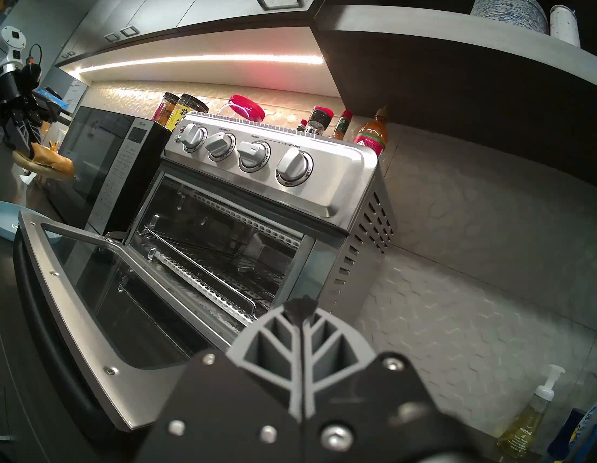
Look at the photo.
(1) Of the spot at column 499, row 309 and the spot at column 254, row 127, which has the smaller depth? Answer in JSON.
Solution: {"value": "spot at column 254, row 127"}
(2) Of the spot at column 88, row 181 and the spot at column 414, row 30, which has the smaller depth? Answer in JSON.
Solution: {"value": "spot at column 414, row 30"}
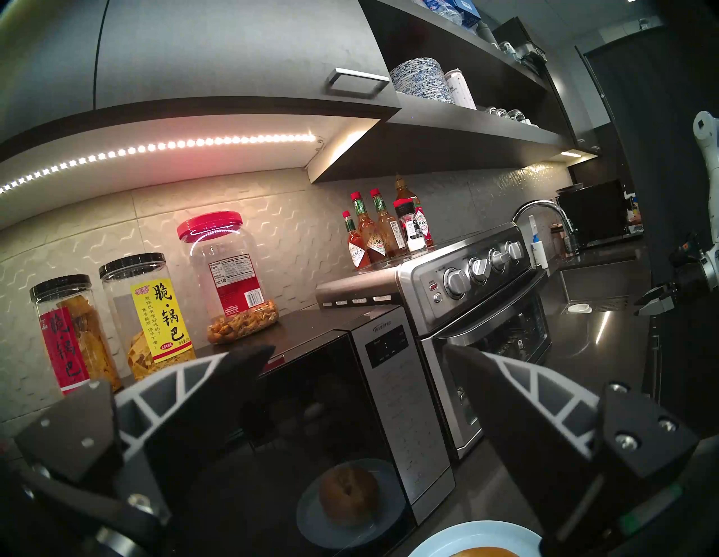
(3) Of the spot at column 529, row 358 and the spot at column 603, row 287, which has the smaller depth? Answer in JSON.
Solution: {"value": "spot at column 529, row 358"}
(4) Of the spot at column 227, row 277 and the spot at column 429, row 206, which has the smaller depth? Answer in JSON.
Solution: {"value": "spot at column 227, row 277"}
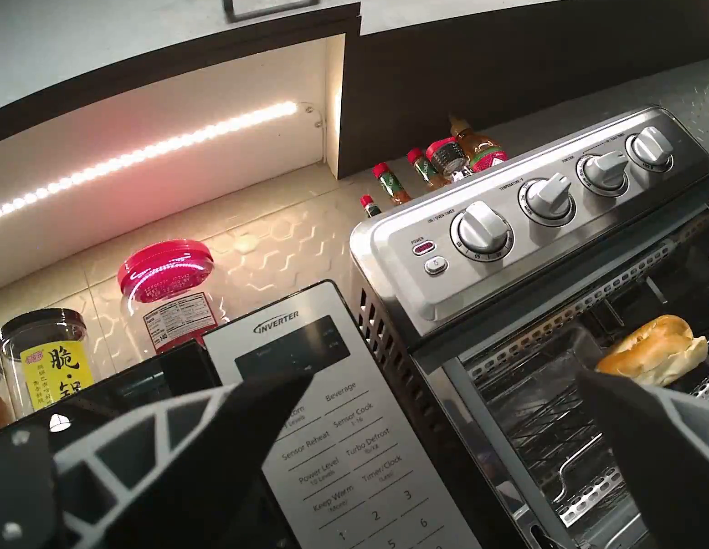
(5) Of the spot at column 477, row 228 and the spot at column 512, row 6, which has the smaller depth? Answer in JSON.
Solution: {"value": "spot at column 477, row 228"}
(6) Of the spot at column 687, row 406 and the spot at column 574, row 9, which has the smaller depth? Answer in JSON.
Solution: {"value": "spot at column 687, row 406"}
